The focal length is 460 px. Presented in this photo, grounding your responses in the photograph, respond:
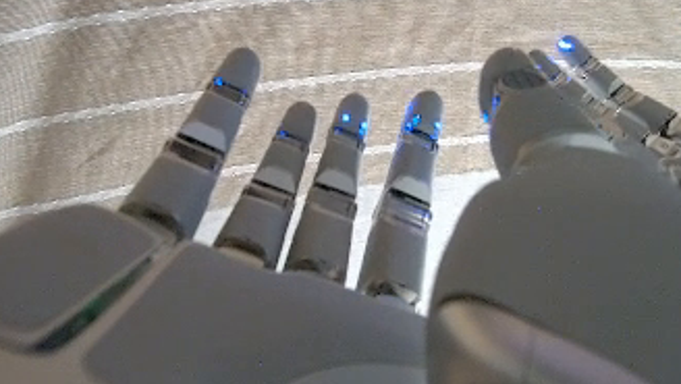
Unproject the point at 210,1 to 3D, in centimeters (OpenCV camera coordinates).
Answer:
(-16.4, -22.8, 59.2)

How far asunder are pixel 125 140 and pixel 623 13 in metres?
0.750

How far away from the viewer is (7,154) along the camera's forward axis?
623mm

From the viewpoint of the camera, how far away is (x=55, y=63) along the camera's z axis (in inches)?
23.36

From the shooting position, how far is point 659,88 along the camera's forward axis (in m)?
0.720

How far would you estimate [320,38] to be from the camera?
0.626 m

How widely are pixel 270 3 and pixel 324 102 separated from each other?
14.2 cm

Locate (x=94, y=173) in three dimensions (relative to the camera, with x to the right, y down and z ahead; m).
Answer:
(-0.329, -0.026, 0.647)

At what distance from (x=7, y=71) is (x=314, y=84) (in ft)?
1.235

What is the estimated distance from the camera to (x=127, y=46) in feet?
1.962

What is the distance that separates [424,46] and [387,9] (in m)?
0.074

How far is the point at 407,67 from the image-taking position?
0.655 metres

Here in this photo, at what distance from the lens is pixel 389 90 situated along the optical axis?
0.663 m

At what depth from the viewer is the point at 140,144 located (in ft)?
2.105

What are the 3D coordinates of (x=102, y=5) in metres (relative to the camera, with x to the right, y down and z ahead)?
(-0.290, -0.214, 0.578)

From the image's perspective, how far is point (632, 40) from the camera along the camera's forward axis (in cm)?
68.8
